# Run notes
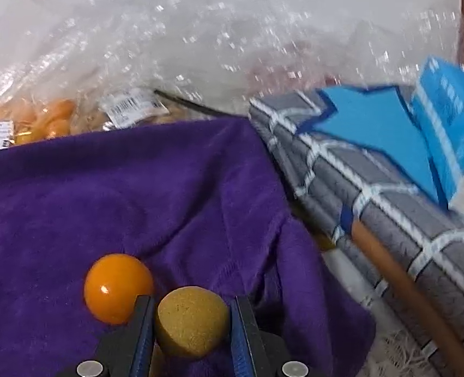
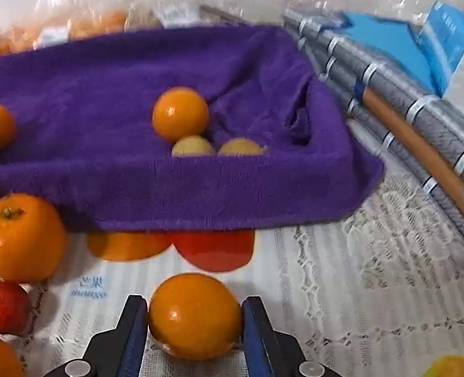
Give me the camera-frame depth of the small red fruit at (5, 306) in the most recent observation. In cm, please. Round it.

11 cm.

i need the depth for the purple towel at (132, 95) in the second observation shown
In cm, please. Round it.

25 cm.

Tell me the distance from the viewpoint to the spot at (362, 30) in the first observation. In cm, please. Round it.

38 cm.

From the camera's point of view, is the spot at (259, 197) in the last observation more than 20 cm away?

No.

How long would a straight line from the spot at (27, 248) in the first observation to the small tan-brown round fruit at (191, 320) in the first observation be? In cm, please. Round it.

15 cm.

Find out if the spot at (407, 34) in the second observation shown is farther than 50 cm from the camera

No.

